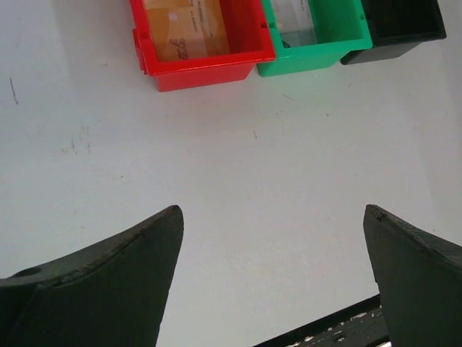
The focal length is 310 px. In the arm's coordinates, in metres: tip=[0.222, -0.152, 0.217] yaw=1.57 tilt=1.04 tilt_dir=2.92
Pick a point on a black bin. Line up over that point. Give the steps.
Black bin: pixel (405, 21)
Spot straight below the gripper: (208, 212)
Offset right in the picture ≈ 0.256 m
Offset up in the picture ≈ 0.261 m
Picture right, in the arm's axes = (cos(yaw), sin(yaw)) = (cos(1.57), sin(1.57)) = (0.001, 1.000)
Picture up, in the arm's axes = (-sin(yaw), cos(yaw)) = (-1.000, 0.001)
Move = offset right × picture right + offset up × picture up = 0.256 × (0.001, 1.000) + 0.261 × (-1.000, 0.001) = (-0.261, 0.256) m
Goal = tip + move = (0.222, -0.152) + (-0.261, 0.256) = (-0.039, 0.104) m
Length of the move = √((-0.261)² + 0.256²) = 0.366 m
Lined up to begin with (within 0.02 m)? 0.366 ≥ 0.02, so no
